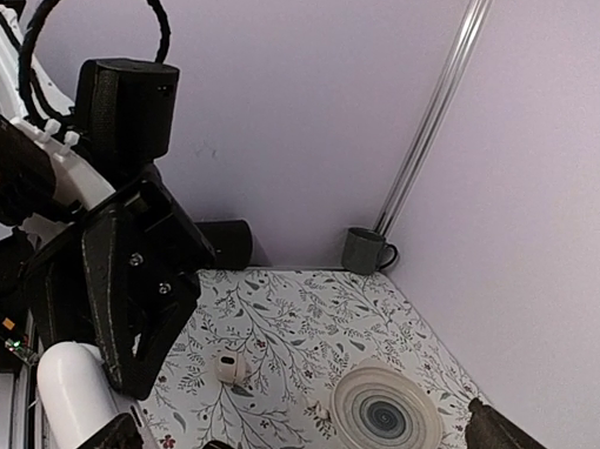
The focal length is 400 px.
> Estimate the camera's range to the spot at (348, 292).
Approximately 833 millimeters
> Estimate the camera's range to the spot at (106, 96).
Approximately 207 millimeters
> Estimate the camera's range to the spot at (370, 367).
Approximately 628 millimeters
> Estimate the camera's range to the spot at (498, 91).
Approximately 693 millimeters
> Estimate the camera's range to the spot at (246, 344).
Approximately 607 millimeters
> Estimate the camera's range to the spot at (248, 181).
Approximately 771 millimeters
